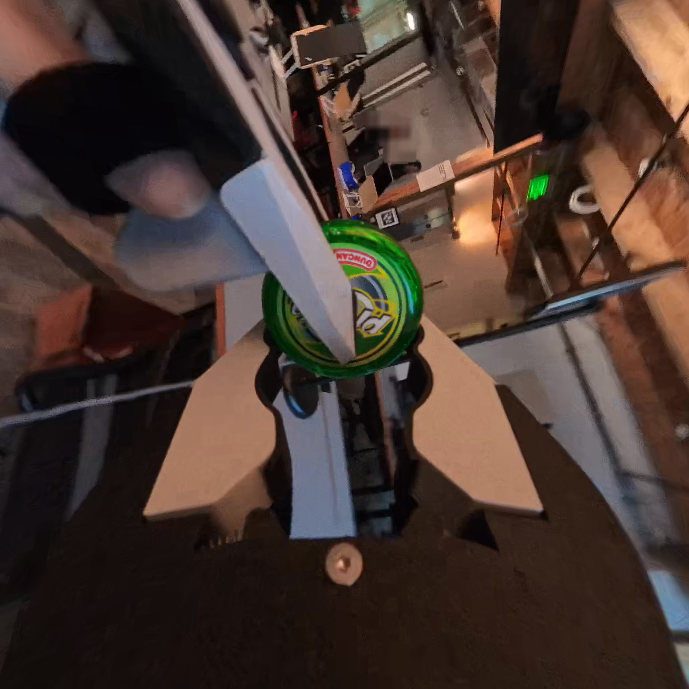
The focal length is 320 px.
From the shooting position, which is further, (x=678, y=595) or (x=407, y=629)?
(x=678, y=595)

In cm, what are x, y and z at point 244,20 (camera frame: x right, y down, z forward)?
(-55.4, -180.6, 177.2)

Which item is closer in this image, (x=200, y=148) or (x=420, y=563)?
(x=420, y=563)

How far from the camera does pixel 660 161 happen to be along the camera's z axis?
2.68 metres

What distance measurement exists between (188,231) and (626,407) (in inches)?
226.50

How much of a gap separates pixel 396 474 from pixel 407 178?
4101 millimetres

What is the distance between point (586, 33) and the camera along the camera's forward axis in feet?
8.63

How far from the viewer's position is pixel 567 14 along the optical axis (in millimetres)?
2475

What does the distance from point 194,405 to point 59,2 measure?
10.5cm

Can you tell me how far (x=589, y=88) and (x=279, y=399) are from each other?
14.094ft

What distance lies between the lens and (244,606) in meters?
0.05

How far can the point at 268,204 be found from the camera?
0.08 metres

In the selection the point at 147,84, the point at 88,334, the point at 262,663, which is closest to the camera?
the point at 262,663

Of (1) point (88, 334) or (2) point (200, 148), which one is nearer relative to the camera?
(2) point (200, 148)

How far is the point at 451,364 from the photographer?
98 mm

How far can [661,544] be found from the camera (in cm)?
389.8

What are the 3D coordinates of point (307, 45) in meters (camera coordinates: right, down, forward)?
(-0.234, -1.910, 2.027)

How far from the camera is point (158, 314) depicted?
1.37 metres

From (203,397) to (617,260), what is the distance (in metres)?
5.18

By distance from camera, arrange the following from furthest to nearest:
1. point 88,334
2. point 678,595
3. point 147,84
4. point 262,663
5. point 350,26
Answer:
point 678,595
point 350,26
point 88,334
point 147,84
point 262,663

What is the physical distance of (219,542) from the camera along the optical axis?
66 mm

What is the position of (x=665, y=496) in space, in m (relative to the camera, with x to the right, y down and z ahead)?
(3.905, 1.845, 3.857)

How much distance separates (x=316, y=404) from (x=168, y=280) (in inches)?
47.08
